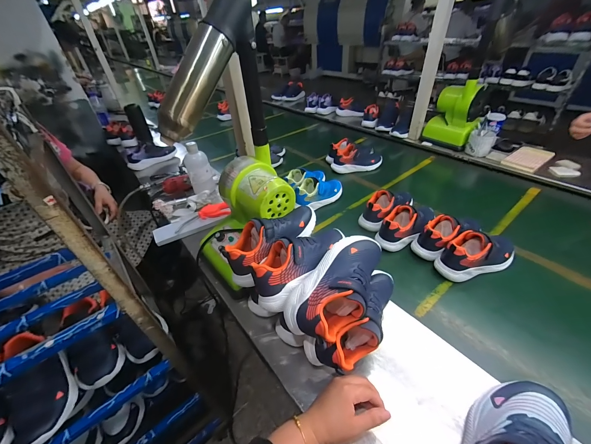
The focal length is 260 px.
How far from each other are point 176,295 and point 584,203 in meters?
1.60

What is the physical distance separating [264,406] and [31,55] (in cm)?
168.1

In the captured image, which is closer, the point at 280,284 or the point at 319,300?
the point at 319,300

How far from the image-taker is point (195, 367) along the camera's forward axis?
1.10m

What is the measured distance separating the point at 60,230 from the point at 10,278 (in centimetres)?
33.9

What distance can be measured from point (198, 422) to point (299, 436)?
865 millimetres

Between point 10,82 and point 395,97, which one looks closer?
point 10,82

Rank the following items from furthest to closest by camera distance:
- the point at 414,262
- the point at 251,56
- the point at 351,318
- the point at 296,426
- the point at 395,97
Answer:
the point at 395,97, the point at 414,262, the point at 251,56, the point at 351,318, the point at 296,426

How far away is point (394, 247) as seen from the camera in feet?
2.17

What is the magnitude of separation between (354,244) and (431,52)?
922 millimetres

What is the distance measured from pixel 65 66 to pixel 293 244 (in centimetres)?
140.7

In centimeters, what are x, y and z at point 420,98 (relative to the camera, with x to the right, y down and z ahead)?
(51.0, -50.3, 104.4)

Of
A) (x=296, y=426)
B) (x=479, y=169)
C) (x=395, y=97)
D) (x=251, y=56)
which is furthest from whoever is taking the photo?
(x=395, y=97)

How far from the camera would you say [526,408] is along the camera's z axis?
0.34 metres

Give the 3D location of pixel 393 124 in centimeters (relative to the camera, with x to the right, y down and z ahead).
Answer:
(48.3, -48.1, 125.7)

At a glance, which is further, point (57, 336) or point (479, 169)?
point (479, 169)

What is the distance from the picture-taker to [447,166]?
1.07 m

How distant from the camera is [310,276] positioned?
420 mm

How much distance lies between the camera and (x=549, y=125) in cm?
139.9

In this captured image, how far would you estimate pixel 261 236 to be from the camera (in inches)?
17.95

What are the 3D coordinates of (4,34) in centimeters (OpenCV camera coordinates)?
(-110.1, -70.8, 96.8)

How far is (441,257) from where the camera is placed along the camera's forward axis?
0.60 m

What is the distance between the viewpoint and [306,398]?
1.354 feet
